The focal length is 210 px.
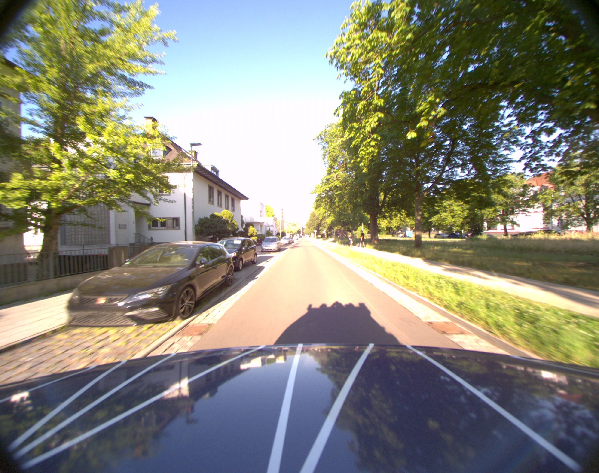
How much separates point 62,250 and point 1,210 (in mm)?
16498

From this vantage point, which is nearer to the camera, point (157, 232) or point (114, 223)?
point (114, 223)

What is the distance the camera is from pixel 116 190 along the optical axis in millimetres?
7197

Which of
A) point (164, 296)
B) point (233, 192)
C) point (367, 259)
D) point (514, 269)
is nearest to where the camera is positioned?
point (164, 296)

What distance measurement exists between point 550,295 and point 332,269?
7.89m

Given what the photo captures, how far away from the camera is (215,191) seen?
23713 millimetres

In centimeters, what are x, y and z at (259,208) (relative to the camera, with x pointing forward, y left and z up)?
(4895, 956, 712)

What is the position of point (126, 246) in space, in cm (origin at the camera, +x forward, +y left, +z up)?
(1668, 1376, -58)

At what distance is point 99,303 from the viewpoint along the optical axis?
128 inches

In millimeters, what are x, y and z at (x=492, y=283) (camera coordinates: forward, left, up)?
(7109, -6466, -1506)

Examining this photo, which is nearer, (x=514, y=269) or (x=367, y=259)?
(x=514, y=269)

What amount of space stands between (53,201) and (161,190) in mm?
2648

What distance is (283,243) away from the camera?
130ft

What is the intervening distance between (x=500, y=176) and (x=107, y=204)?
69.8 ft

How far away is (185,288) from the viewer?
399 cm

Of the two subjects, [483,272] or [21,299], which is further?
[483,272]

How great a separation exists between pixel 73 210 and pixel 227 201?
21843 mm

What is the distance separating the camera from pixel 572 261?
10.0 meters

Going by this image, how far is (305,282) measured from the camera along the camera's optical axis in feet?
27.4

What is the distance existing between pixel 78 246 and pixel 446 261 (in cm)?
2440

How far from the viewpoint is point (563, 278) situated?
20.7 feet

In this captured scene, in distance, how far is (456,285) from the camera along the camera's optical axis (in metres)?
7.08

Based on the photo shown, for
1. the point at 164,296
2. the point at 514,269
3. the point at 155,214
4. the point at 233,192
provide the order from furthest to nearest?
1. the point at 233,192
2. the point at 155,214
3. the point at 514,269
4. the point at 164,296
